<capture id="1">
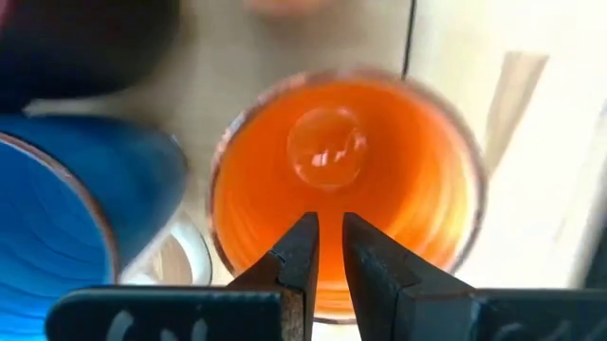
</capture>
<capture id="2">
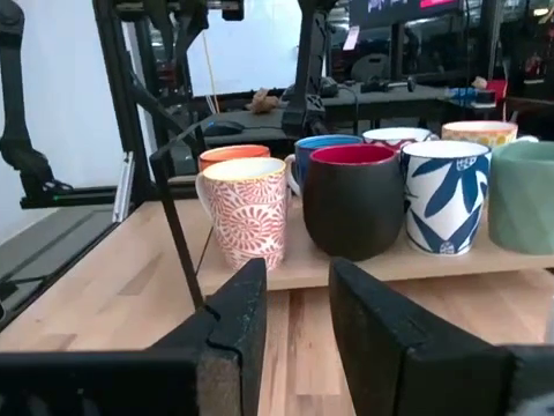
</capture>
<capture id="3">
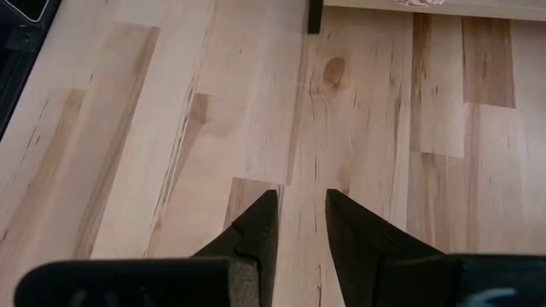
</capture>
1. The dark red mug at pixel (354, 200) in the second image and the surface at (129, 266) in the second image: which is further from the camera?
surface at (129, 266) in the second image
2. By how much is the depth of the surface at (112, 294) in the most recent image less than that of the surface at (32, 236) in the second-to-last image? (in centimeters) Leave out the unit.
279.3
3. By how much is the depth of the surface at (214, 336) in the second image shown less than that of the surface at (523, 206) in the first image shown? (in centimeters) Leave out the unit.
18.9
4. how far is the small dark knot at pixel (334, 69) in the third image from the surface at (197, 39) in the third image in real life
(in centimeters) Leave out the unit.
12.1
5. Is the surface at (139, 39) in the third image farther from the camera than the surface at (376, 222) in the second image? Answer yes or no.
No.
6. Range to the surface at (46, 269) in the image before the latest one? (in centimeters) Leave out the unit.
53.0
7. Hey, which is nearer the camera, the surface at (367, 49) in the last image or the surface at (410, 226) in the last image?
surface at (410, 226) in the last image
